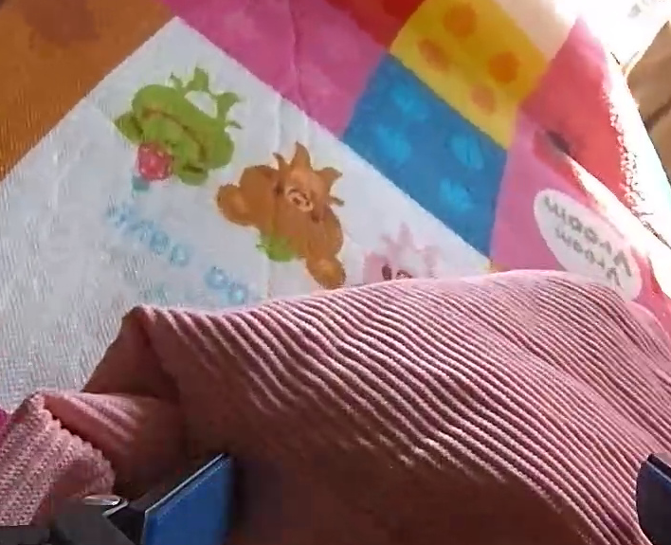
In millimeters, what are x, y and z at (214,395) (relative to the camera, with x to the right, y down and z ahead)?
(-26, 25, 145)

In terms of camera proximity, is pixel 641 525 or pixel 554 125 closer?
pixel 641 525

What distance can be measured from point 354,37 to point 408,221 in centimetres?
12.9

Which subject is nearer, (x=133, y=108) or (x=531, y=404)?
(x=531, y=404)

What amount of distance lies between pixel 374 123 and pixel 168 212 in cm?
14.8

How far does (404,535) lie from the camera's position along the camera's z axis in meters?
0.133

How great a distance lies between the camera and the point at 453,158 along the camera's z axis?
37.9 centimetres

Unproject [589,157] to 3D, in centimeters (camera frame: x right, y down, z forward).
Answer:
(18.1, -8.4, 48.1)

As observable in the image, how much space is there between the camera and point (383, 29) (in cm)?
40.4

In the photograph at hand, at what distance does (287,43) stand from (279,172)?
0.315ft

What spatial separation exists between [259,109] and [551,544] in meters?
0.227

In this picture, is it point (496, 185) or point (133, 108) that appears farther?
point (496, 185)

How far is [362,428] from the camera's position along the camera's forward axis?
0.136 metres

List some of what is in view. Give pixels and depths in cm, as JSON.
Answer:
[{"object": "pink ribbed corduroy garment", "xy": [435, 414], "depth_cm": 13.8}]

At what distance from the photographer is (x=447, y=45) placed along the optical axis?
0.430m

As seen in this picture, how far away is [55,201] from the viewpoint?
20.8 cm

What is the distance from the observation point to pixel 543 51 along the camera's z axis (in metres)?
0.460

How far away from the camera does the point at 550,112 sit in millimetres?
468
